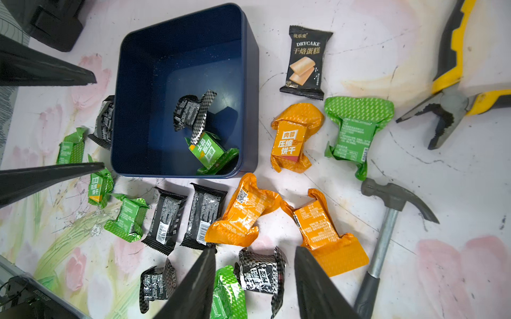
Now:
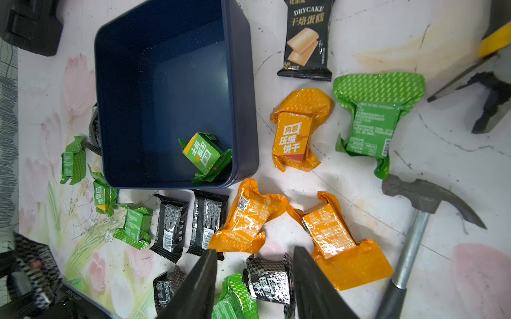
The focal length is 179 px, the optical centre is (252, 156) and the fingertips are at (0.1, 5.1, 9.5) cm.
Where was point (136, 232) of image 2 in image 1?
[130, 224]
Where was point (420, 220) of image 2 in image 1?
[390, 216]
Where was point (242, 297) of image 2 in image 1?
[232, 290]
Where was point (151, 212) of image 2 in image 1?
[147, 205]
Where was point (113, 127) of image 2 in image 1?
[125, 120]
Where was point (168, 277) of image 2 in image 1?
[156, 272]
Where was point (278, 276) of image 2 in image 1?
[269, 267]
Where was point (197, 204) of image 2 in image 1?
[196, 198]
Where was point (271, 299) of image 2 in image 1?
[261, 289]
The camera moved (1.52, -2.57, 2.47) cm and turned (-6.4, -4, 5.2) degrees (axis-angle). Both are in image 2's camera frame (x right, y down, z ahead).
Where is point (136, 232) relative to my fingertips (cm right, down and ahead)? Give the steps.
Match in image 1: (130, 224)
Lens distortion: small
Without the rotation = (130, 224) rotated by (6.4, 4, -5.2) degrees = (157, 209)
Shift in y = 209 - 232 = -23 px
Pixels from centre = 209 - 156 = 53 px
Depth = (focal length * move down - pixels from centre * move ahead) / shift = (179 * (-2.57) - 53 * 2.47) / (-23) = (-460.03 - 130.91) / (-23) = -590.94 / (-23) = 25.7 cm
Right of the camera ≈ -16.6 cm
Down from the camera ≈ 10.1 cm
From the fingertips = (right, down, depth) - fingertips = (-16.6, 10.1, 25.7) - (0.1, 5.1, 9.5) = (-16.7, 5.0, 16.2) cm
Between the fingers? no
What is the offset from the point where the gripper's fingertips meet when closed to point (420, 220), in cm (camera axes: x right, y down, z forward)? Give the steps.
Match in image 1: (390, 216)
Lens distortion: small
Without the rotation = (390, 216) rotated by (6.4, 4, -5.2) degrees = (411, 184)
Shift in y = 184 - 220 = -36 px
Pixels from centre = 184 - 156 = 28 px
Depth = (focal length * move down - pixels from centre * move ahead) / shift = (179 * (-2.57) - 28 * 2.47) / (-36) = (-460.03 - 69.16) / (-36) = -529.19 / (-36) = 14.7 cm
Right of the camera ≈ 13.8 cm
Down from the camera ≈ 4.9 cm
From the fingertips = (right, down, depth) - fingertips = (13.8, 4.9, 14.7) - (0.1, 5.1, 9.5) = (13.7, -0.2, 5.2) cm
Between the fingers? no
